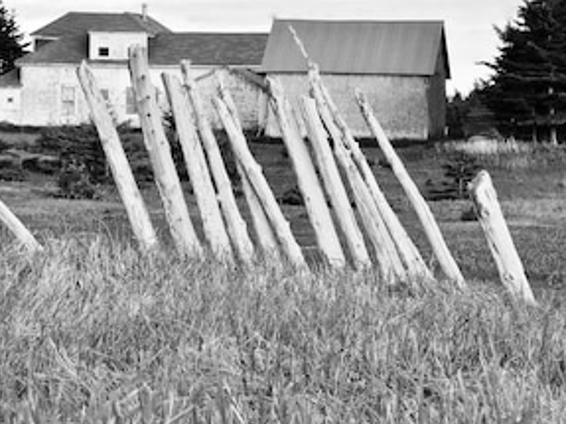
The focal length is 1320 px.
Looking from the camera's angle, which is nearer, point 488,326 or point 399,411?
point 399,411

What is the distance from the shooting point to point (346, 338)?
15.2 feet

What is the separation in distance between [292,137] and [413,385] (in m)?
4.45

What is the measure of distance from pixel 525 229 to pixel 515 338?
11492 millimetres

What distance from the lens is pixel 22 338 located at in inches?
180

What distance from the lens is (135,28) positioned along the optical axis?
4987 cm

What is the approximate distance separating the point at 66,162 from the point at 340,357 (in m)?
19.6

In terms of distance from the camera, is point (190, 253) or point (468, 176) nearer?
point (190, 253)

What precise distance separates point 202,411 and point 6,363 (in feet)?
3.66

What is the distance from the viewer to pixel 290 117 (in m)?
8.61

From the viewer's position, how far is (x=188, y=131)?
8.34m

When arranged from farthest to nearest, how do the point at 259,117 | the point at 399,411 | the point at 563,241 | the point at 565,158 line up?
the point at 259,117 → the point at 565,158 → the point at 563,241 → the point at 399,411

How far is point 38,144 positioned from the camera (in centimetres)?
3389

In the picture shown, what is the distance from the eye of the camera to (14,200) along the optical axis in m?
19.3

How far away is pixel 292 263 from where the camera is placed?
772 centimetres

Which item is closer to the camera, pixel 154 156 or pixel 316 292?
pixel 316 292

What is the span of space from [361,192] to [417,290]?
1.27m

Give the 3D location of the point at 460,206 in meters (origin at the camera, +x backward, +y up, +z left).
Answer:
(-19.90, 0.09, -2.67)

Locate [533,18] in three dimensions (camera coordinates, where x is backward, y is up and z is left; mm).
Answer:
(-38757, 5697, -7388)

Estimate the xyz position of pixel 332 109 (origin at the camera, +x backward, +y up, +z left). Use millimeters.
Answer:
(-8277, 644, -310)

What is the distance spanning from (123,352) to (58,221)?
434 inches

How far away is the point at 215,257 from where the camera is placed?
7.82m

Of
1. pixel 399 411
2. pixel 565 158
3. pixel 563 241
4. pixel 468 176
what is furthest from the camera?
pixel 565 158
